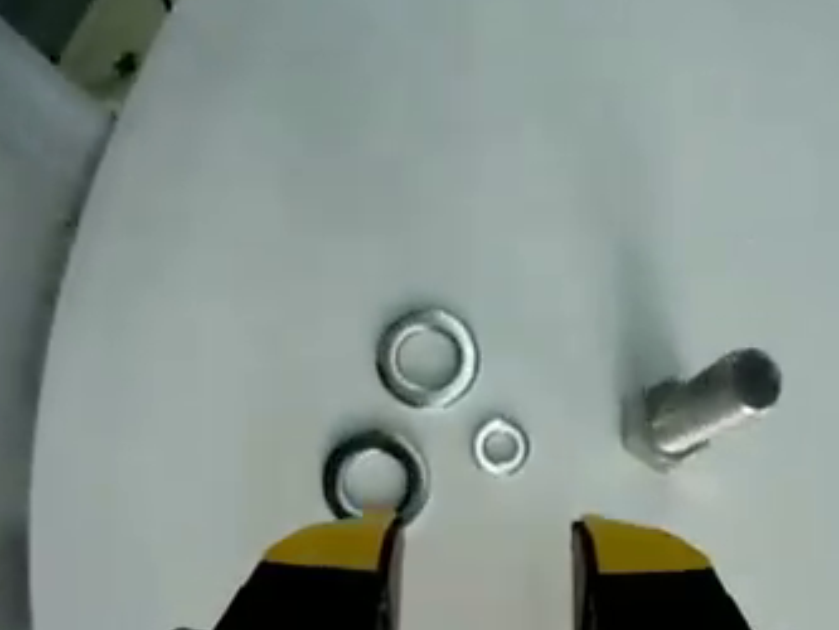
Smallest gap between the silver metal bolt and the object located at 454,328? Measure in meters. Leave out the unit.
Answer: 0.053
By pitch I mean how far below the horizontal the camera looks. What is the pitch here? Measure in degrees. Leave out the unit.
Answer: 68
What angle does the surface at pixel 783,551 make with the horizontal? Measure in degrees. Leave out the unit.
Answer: 0
